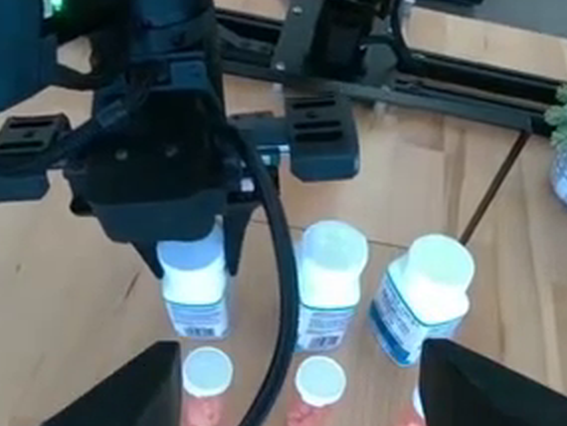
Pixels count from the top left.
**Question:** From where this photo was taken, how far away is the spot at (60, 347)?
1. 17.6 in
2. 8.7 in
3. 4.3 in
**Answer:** 1. 17.6 in

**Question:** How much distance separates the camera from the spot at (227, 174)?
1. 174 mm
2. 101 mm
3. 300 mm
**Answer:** 3. 300 mm

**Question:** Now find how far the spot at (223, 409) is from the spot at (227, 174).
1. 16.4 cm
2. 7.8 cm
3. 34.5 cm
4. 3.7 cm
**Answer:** 1. 16.4 cm

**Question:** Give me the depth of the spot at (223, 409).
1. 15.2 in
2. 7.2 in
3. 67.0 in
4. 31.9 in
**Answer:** 1. 15.2 in

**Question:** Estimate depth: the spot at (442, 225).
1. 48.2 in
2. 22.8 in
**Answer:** 2. 22.8 in

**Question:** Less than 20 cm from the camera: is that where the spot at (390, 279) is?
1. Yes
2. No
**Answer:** 2. No

